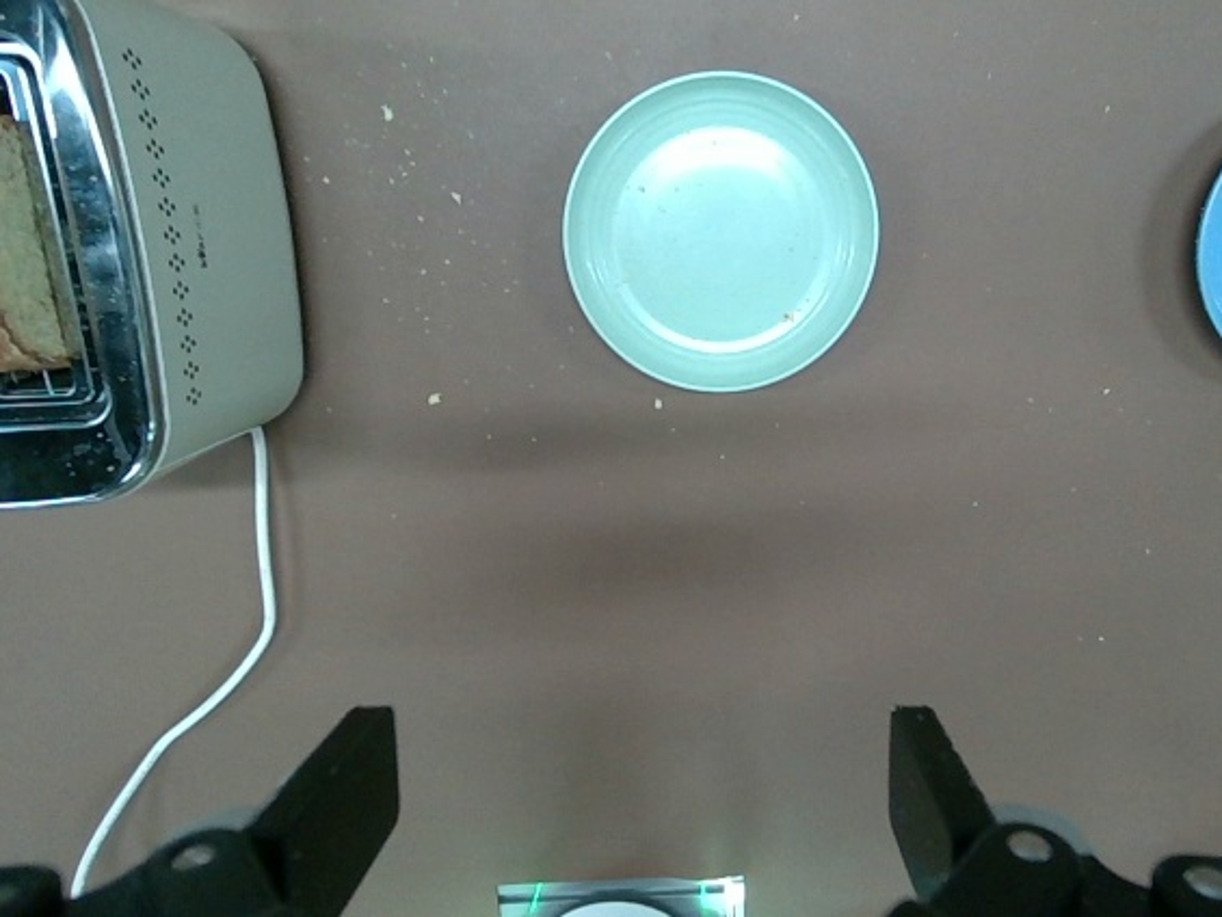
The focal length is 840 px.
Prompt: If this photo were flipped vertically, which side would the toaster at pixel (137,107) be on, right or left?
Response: left

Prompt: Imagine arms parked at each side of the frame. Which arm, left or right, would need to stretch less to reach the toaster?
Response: left

